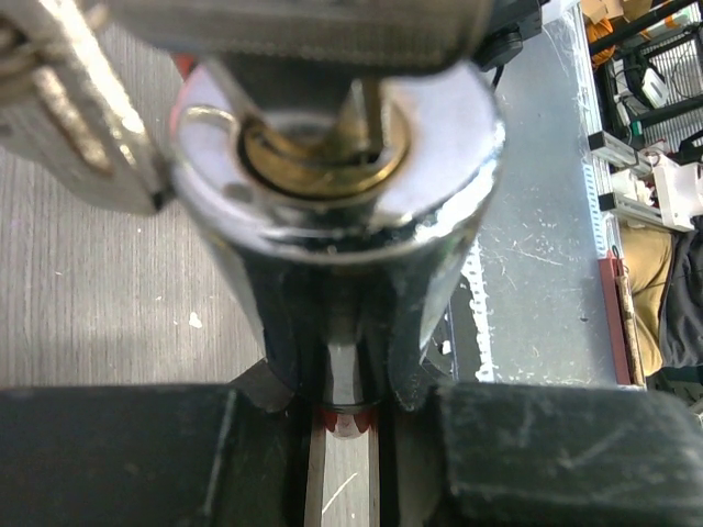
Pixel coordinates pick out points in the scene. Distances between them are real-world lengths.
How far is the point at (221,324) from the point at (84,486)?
27.6 centimeters
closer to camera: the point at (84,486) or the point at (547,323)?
the point at (84,486)
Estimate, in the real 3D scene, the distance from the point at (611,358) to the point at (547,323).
19.4 centimeters
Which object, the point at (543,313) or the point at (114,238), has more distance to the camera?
the point at (543,313)
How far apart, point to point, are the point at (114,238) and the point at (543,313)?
50.7 centimeters
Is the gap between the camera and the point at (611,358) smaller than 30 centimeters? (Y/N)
N
